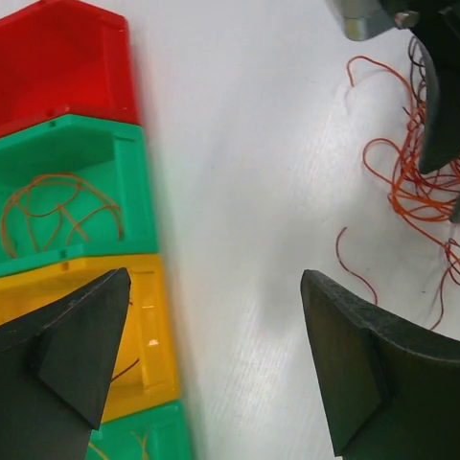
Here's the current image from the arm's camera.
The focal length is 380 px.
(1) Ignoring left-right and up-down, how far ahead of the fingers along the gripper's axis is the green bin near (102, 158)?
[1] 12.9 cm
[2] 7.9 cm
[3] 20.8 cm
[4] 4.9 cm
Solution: 3
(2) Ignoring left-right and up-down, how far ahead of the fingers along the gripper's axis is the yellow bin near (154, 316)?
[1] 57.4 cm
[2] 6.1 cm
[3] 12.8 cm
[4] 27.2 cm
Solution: 2
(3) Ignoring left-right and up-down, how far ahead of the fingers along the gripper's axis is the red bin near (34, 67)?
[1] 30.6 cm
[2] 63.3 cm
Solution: 1
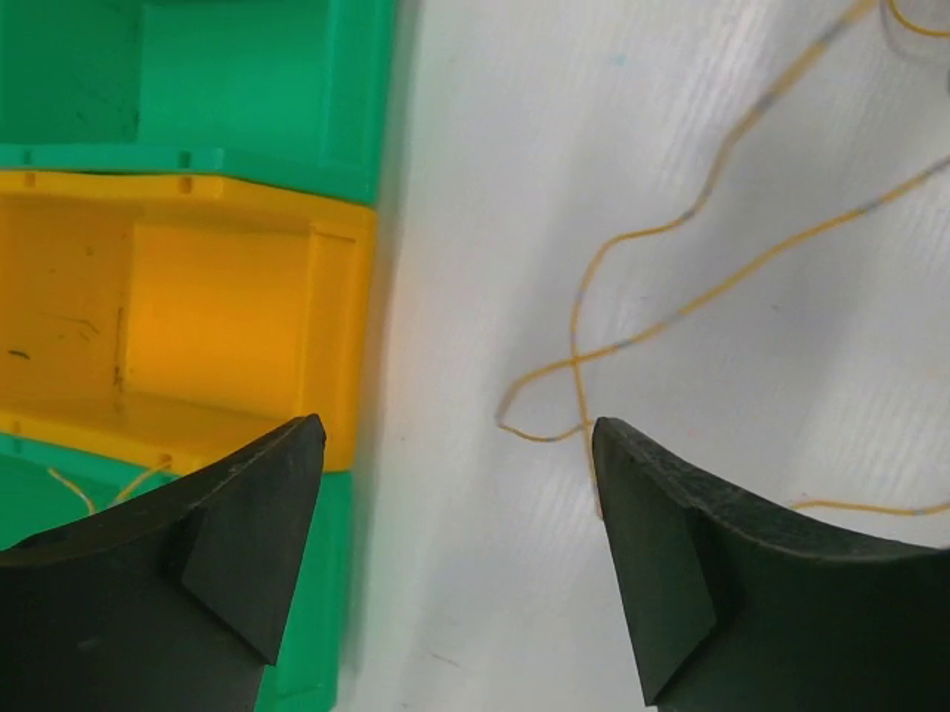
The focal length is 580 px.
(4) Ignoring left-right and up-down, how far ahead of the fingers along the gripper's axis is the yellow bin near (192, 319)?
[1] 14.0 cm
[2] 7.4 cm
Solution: 1
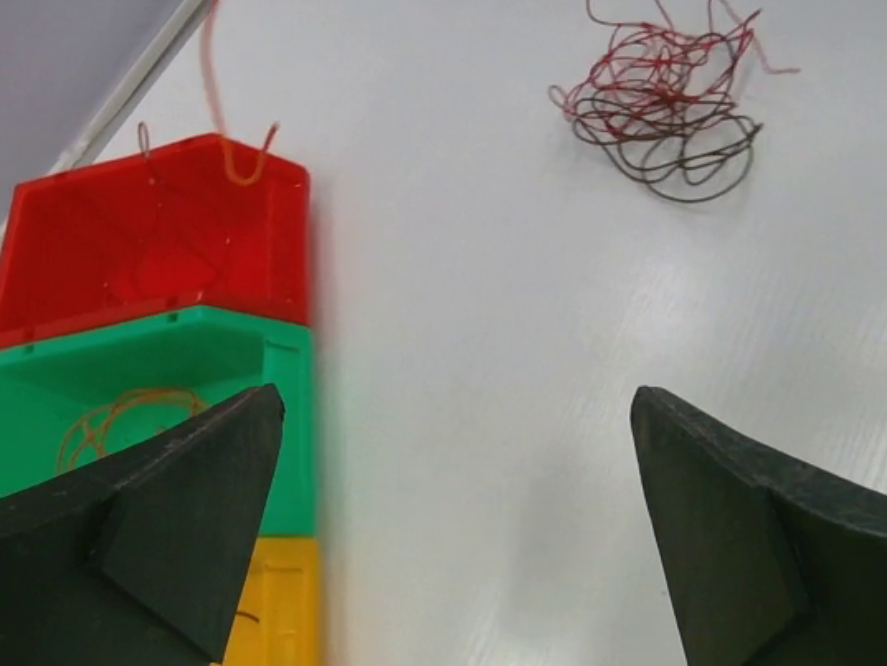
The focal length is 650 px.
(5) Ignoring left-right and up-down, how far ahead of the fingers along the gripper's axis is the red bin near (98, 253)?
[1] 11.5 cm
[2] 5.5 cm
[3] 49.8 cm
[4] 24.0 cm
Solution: 4
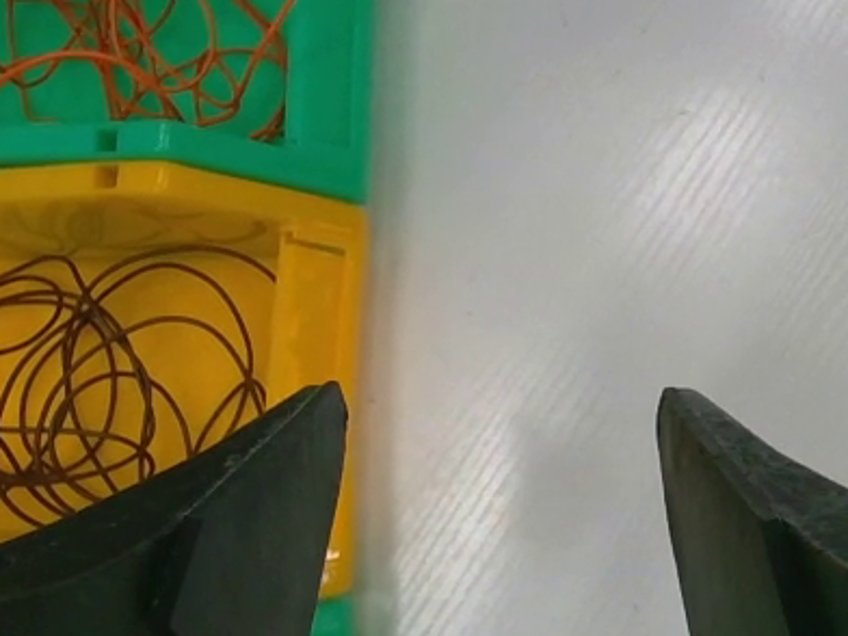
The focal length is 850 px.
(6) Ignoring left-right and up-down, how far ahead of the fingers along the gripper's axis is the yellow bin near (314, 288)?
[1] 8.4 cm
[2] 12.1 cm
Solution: 1
